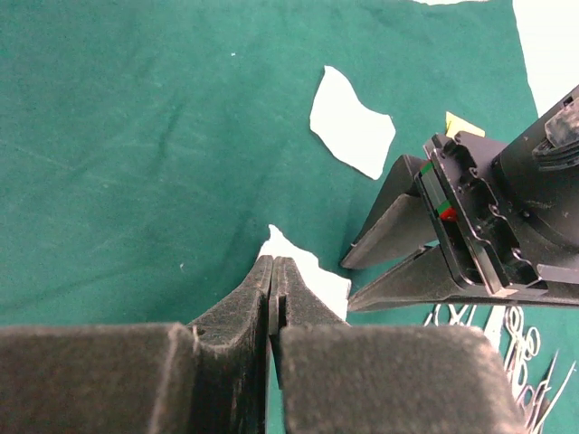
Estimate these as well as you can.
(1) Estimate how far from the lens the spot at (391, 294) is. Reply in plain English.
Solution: The camera's distance to the spot at (391, 294) comes out to 6.9 inches.
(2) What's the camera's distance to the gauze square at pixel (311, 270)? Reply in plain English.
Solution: Looking through the camera, the gauze square at pixel (311, 270) is about 8.0 inches away.
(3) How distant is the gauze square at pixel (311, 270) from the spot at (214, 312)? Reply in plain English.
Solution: The real-world distance between the spot at (214, 312) and the gauze square at pixel (311, 270) is approximately 4.7 inches.
